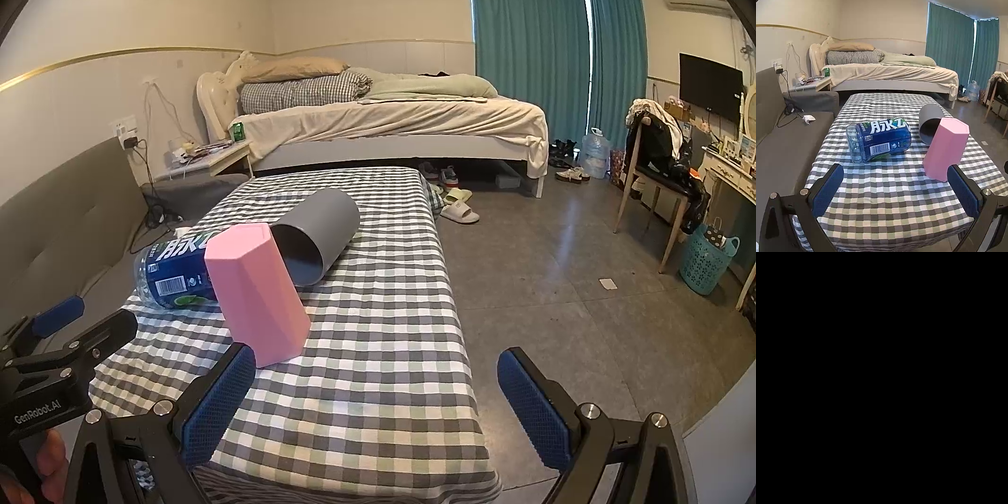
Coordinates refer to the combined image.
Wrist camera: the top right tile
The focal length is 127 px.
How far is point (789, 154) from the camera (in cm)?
45.8
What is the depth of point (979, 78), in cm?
278.6
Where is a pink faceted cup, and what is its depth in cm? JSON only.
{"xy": [946, 148], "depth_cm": 17.1}
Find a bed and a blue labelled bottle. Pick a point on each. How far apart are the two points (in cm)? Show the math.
Bed: pixel (892, 74), depth ≈ 154.3 cm
Blue labelled bottle: pixel (879, 139), depth ≈ 20.3 cm
Offset across the image ≈ 72.5 cm
Depth offset = 154.3 - 20.3 = 134.0 cm
Distance = √(offset across the image² + depth offset²) = √(72.5² + 134.0²) = 152.4 cm
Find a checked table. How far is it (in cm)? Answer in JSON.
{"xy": [892, 195], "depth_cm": 17.1}
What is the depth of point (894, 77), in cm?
155.2
